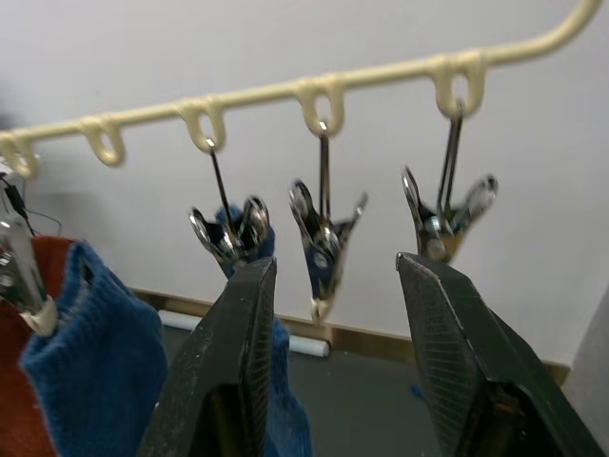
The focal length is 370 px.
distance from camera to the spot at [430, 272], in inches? 3.3 inches
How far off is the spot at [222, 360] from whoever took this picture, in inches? 2.5 inches
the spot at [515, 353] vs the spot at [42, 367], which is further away the spot at [42, 367]
